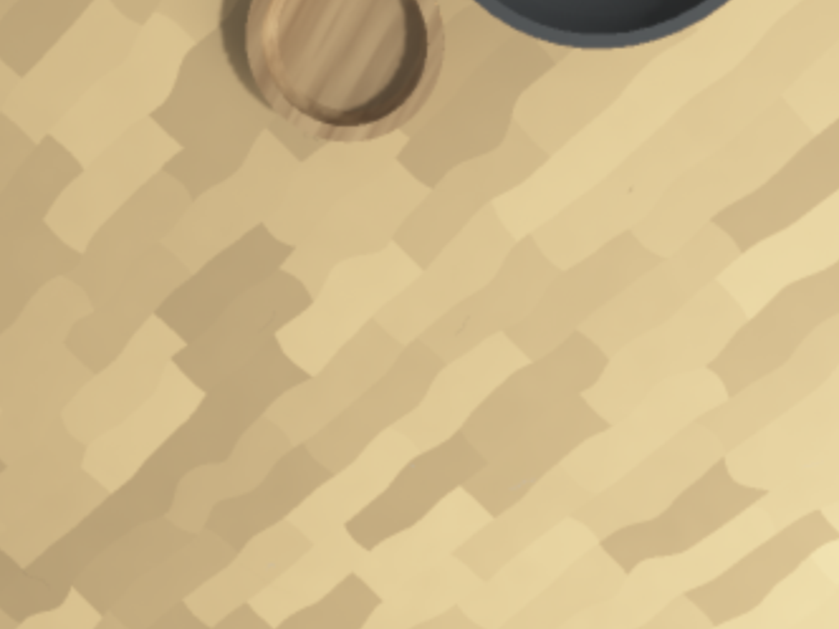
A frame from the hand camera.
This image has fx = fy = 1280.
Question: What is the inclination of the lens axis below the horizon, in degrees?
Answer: 67°

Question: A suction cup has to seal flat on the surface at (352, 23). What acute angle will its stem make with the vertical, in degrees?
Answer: 0°

